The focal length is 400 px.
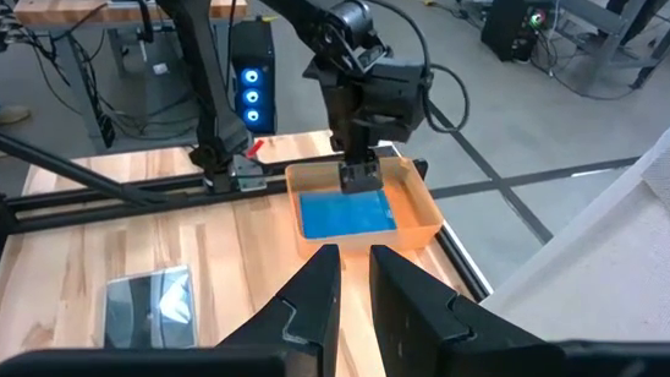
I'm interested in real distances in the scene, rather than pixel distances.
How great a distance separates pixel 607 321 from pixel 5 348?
68.1 cm

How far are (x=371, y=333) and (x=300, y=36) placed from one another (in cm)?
42.4

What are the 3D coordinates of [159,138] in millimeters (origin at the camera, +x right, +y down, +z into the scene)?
(-822, -231, 1840)

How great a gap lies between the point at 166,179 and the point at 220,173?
11.6cm

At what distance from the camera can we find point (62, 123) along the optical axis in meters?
2.116

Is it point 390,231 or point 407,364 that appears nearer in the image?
point 407,364

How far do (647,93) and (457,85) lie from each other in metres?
1.548

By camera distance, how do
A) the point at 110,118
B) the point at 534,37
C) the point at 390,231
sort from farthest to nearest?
the point at 534,37, the point at 110,118, the point at 390,231

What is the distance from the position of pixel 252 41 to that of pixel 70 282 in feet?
5.641

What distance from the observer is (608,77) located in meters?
3.301

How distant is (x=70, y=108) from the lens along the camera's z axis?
229.8cm

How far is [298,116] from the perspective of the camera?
2472 millimetres

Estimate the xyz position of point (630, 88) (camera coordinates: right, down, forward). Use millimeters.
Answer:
(2336, -788, 3204)

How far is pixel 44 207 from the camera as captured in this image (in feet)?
2.246

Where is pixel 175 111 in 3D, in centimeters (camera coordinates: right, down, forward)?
(-80.8, -38.6, 199.6)

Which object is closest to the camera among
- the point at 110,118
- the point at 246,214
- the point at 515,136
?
the point at 246,214

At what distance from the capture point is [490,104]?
111.83 inches

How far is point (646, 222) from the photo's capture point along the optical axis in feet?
0.456

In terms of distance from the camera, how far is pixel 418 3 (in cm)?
423.6

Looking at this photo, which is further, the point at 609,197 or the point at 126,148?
the point at 126,148

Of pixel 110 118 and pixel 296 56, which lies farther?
pixel 296 56

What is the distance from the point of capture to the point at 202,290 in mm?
614

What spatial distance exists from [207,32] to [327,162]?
0.318m
